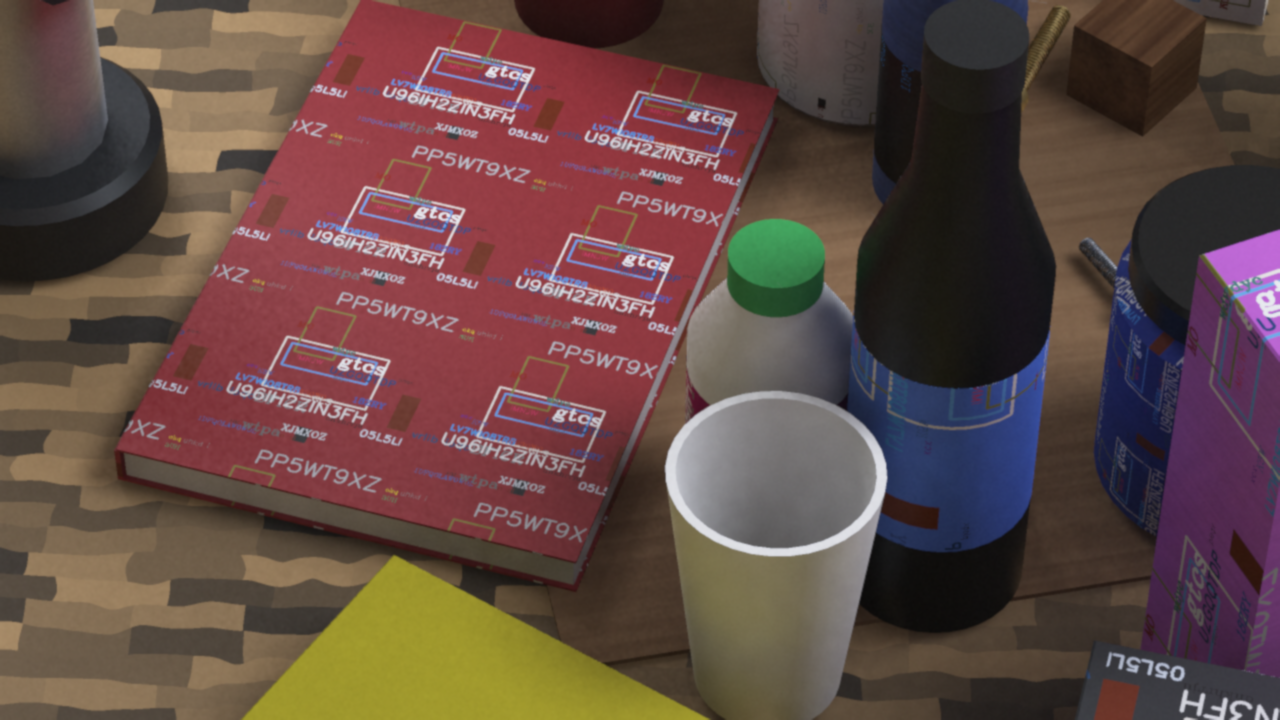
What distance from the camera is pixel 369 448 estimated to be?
1.332m

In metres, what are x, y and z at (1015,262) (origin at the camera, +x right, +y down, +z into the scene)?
(0.111, -0.029, 1.194)

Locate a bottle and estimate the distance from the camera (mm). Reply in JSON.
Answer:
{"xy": [955, 335], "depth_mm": 1199}

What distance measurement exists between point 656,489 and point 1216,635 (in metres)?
0.210

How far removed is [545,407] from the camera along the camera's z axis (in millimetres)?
1345

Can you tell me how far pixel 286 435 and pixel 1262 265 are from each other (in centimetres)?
35.1

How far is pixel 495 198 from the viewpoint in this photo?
4.637 feet

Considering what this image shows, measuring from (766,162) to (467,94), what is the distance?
0.110 metres

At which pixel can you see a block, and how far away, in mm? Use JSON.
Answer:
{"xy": [1136, 60], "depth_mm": 1437}

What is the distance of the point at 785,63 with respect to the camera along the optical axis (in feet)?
4.759

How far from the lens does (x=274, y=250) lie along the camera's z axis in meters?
1.395

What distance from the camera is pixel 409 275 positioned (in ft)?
4.552

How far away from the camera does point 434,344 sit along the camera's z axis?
1.365 m

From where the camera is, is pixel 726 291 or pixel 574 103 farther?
pixel 574 103

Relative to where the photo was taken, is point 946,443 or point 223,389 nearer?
point 946,443

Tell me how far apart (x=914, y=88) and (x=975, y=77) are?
239 millimetres

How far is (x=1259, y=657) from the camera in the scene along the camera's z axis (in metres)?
1.207

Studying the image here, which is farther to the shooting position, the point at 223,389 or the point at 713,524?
the point at 223,389

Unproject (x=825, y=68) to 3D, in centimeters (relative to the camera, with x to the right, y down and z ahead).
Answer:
(6.6, -10.4, 143.9)
